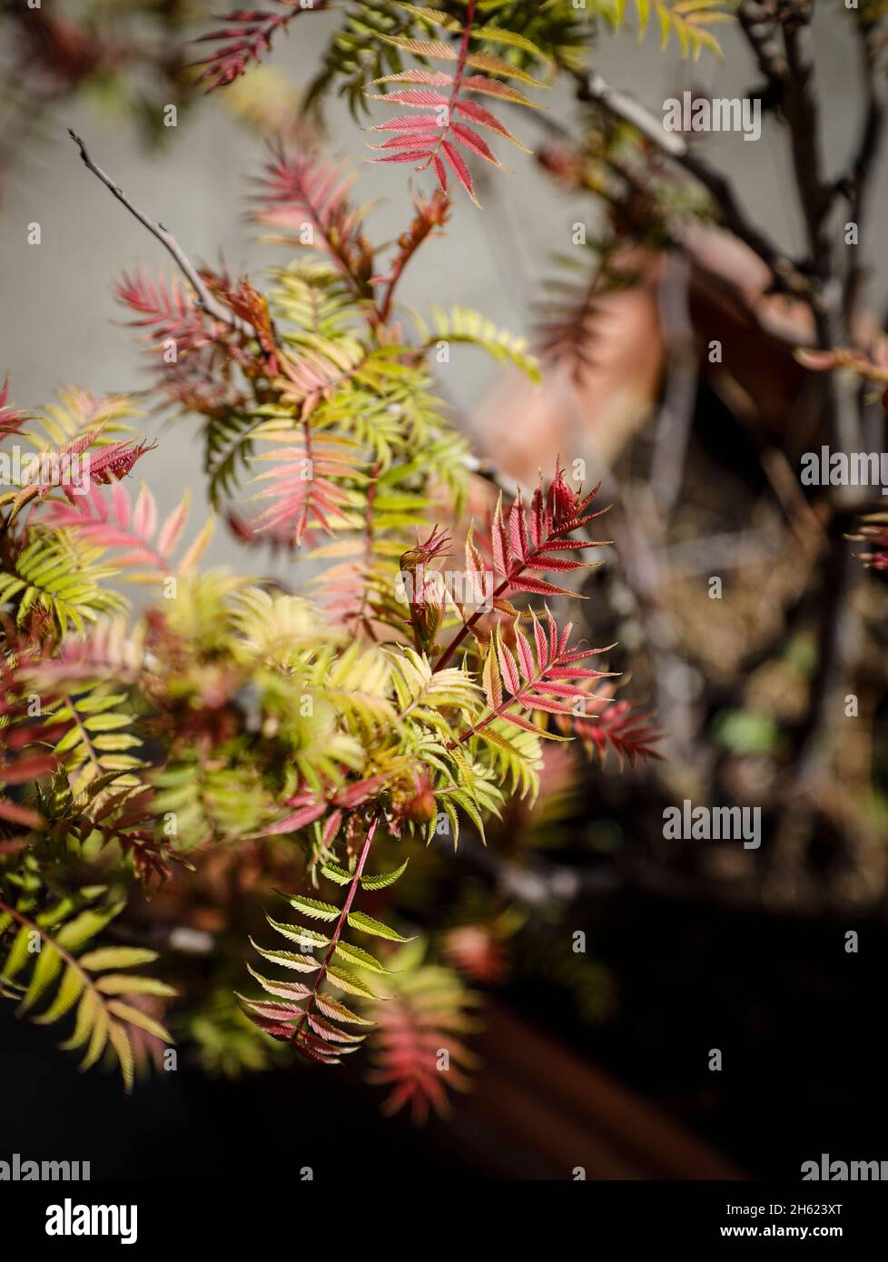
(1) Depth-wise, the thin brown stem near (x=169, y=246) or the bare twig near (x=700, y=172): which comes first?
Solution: The thin brown stem
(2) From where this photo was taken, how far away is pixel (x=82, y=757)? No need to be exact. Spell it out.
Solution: Four hundred thirty-three millimetres
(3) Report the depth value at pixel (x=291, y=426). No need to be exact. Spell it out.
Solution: Four hundred thirty-two millimetres
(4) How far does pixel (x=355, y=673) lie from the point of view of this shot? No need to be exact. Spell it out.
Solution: Three hundred eighty-six millimetres
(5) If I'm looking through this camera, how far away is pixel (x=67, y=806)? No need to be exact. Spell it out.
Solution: Four hundred sixteen millimetres
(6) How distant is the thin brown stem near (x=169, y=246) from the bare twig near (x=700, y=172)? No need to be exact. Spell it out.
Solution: Three hundred six millimetres
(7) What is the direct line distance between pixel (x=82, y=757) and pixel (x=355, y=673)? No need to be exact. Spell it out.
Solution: One hundred thirty-seven millimetres
